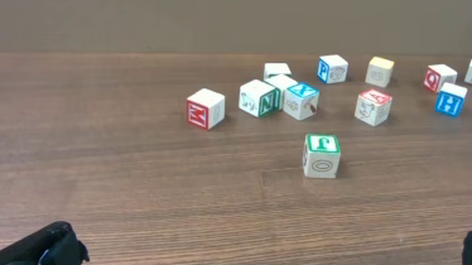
1. If the blue-lettered cube at pixel (451, 96) is towed to the right on screen, is it being pulled toward the green-faced cube at pixel (260, 96)?
No.
2. If the photo were cut along a vertical line running between the green-faced cube at pixel (260, 96) and the blue-lettered cube at pixel (451, 96), which piece would hold the green-faced cube at pixel (260, 96), the left or right one?
Left.
